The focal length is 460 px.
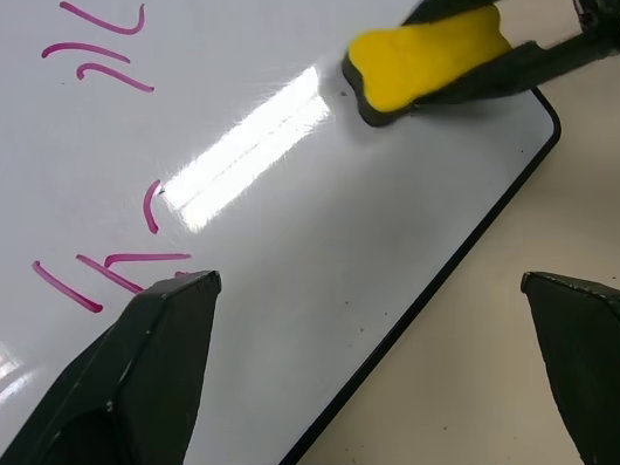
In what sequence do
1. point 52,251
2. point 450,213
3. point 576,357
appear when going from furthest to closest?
point 450,213 > point 52,251 > point 576,357

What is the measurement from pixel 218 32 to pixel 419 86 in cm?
8.4

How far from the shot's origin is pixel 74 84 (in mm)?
165

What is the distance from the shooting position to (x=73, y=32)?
0.558ft

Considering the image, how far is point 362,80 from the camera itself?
0.631 feet

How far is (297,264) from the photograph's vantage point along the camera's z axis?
0.176 meters

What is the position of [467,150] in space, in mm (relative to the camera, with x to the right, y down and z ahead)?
(74, -39, 214)

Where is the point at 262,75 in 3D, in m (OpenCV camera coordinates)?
(-0.019, -0.064, 0.191)

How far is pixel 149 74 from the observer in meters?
0.176

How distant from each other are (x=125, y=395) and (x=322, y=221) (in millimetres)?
129

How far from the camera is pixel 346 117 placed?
198 millimetres

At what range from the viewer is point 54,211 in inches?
5.99

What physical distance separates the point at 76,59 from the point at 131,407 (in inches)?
5.79

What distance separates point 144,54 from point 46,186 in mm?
62

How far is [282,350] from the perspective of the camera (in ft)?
0.542

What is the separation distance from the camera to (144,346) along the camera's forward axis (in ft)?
0.221

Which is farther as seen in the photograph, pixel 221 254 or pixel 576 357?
pixel 221 254

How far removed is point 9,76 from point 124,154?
4.3 cm

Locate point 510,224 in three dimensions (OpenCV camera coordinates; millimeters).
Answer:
(96, -4, 215)

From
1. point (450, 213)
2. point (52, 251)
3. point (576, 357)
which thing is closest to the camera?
point (576, 357)

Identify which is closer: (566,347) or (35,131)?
(566,347)

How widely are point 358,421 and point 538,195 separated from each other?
14.1cm

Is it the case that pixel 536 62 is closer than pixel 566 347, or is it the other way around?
pixel 566 347
